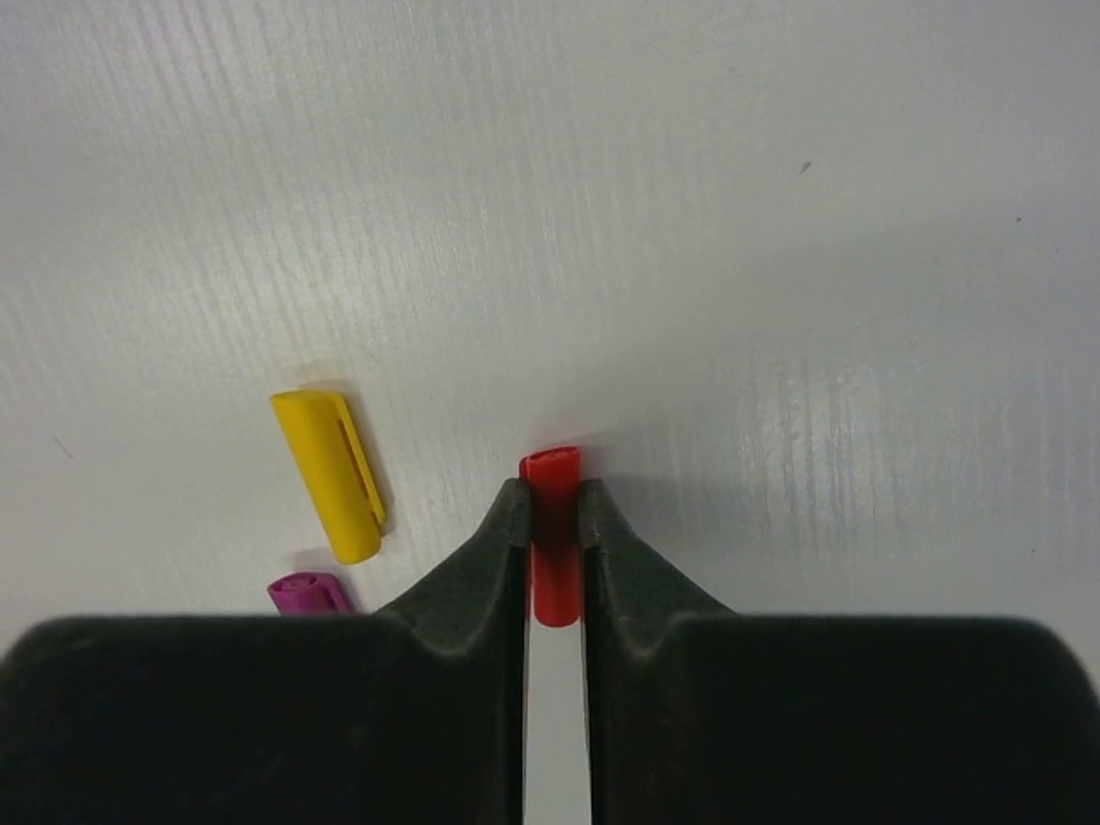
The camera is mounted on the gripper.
For the magenta cap near 299,592 to end up horizontally centred in the image, which way sideways does it need to move?
[A] right
[B] left
Answer:
[A]
hey, quick one: which side does the yellow cap near 315,416 need to scoot toward to be centred horizontally in the picture?
[A] left
[B] right
Answer:
[B]
Quick check: is the yellow cap near 315,416 too wide for fingers that open to 0.03 m?
[A] Yes
[B] No
Answer:
[B]
